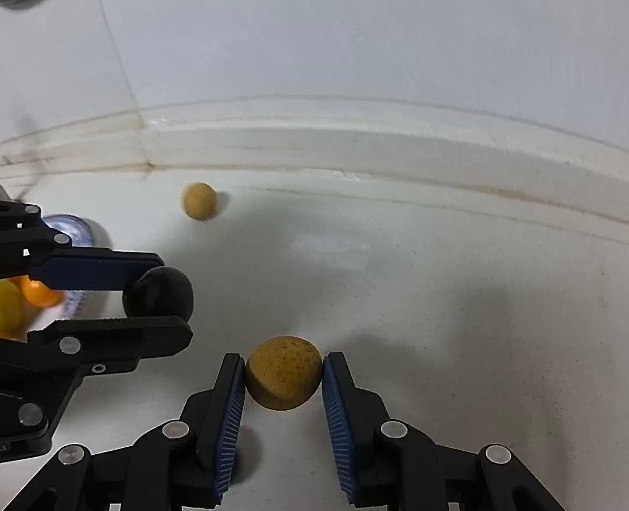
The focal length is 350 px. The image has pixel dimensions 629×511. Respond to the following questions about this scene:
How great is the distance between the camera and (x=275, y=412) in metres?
0.16

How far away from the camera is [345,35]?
0.702ft

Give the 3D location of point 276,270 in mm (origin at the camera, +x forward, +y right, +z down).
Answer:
(225, -24, 9)

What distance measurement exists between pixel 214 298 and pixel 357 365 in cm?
9.7

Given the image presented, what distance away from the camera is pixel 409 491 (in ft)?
0.18

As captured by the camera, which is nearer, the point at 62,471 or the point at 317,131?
the point at 62,471

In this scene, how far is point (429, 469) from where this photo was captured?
62 mm

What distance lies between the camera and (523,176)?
239mm

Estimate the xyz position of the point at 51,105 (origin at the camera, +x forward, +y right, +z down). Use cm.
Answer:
(30.5, -30.4, -18.3)

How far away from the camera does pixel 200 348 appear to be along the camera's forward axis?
190 millimetres

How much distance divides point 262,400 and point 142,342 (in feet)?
0.15

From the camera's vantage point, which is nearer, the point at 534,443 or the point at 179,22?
the point at 534,443

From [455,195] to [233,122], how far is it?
0.19 meters

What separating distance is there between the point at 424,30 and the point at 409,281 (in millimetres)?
169

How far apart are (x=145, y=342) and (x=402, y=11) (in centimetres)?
24.0

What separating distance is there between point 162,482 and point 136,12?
320 millimetres

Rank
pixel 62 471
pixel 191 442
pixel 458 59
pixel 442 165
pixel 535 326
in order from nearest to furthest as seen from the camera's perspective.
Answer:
pixel 62 471
pixel 191 442
pixel 535 326
pixel 458 59
pixel 442 165

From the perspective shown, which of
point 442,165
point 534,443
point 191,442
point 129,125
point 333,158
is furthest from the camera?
point 129,125

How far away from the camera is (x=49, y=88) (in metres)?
0.29

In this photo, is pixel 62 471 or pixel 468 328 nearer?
pixel 62 471

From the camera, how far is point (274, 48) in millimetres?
232

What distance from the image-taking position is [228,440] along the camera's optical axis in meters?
0.08

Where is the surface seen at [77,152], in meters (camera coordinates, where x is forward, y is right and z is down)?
(0.339, -0.278, -0.126)
